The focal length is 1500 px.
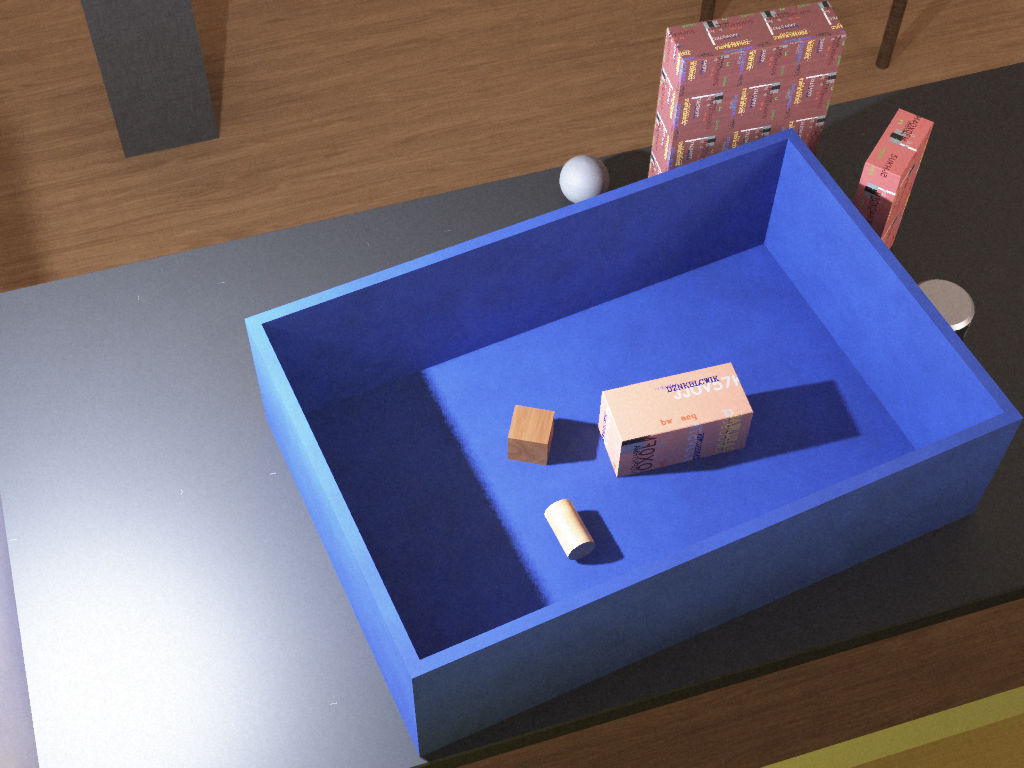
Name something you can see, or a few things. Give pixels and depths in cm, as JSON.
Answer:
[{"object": "cylinder", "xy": [569, 529], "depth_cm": 144.4}, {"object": "cube", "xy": [530, 435], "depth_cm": 149.1}]

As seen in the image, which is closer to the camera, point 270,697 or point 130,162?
point 270,697

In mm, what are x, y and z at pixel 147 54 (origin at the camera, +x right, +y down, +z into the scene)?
(-676, -611, 2786)

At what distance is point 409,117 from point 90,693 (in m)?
1.88

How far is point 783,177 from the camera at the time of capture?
1.59 meters

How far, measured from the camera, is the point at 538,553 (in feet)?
4.79

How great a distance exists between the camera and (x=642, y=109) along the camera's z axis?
3.07 m

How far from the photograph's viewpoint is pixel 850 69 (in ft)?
10.33

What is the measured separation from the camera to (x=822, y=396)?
1571 millimetres

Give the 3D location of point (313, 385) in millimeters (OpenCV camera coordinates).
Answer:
(-201, 2, 1519)

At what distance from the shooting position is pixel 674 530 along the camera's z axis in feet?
4.85

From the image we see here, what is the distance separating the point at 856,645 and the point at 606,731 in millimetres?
933

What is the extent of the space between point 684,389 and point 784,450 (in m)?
0.13

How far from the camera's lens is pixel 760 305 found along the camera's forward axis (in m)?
1.64

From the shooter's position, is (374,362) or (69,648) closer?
(69,648)

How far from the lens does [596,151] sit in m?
3.00

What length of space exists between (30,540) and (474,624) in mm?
443

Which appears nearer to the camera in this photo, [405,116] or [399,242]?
[399,242]
